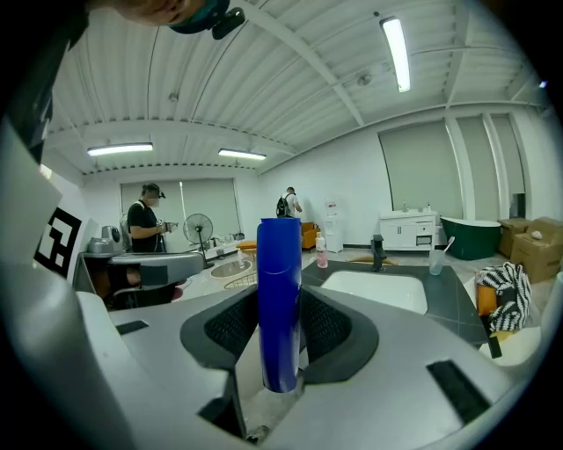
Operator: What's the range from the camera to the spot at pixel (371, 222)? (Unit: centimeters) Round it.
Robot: 255 centimeters.
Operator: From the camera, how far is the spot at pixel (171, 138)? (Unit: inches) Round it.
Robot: 73 inches.
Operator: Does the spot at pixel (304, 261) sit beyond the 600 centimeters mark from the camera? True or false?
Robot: False.
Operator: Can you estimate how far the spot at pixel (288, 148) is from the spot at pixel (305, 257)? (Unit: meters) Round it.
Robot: 2.78 meters.
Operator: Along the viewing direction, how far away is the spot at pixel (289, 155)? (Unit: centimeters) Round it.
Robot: 357 centimeters.
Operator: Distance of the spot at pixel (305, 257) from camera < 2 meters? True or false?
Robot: False.
